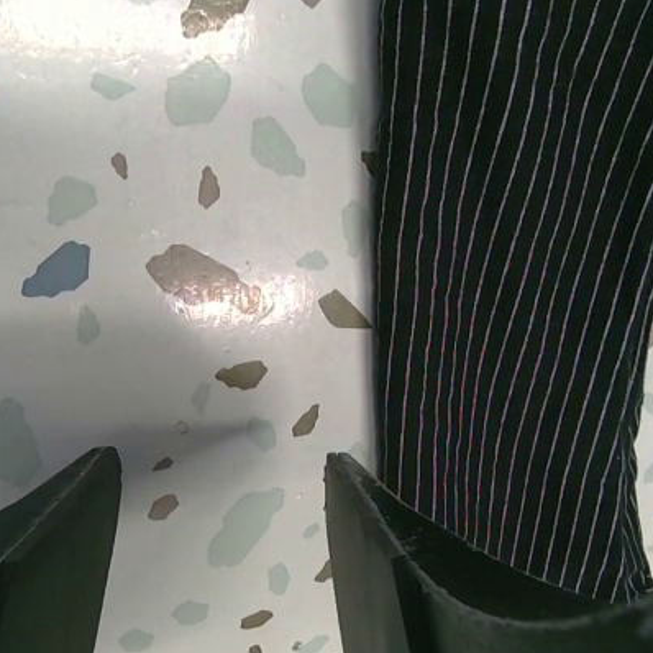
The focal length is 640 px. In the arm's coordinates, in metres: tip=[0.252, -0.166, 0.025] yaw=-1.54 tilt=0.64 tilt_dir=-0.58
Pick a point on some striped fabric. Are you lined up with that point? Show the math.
Striped fabric: at (550, 84)
Spot straight below the gripper: (199, 438)
Offset right in the image: about 0.097 m
Offset up in the image: about 0.087 m
Image right, in the arm's axes = (cos(yaw), sin(yaw)) = (cos(-1.54), sin(-1.54)) = (0.031, -1.000)
Image up, in the arm's axes = (-sin(yaw), cos(yaw)) = (1.000, 0.031)
Move = offset right * image right + offset up * image up = 0.097 * (0.031, -1.000) + 0.087 * (1.000, 0.031) = (0.090, -0.094) m
Target = tip + move = (0.252, -0.166) + (0.090, -0.094) = (0.342, -0.260) m
Distance to move = sqrt(0.090^2 + (-0.094)^2) = 0.130 m
Lined up (within 0.02 m)? 0.130 >= 0.02, so no
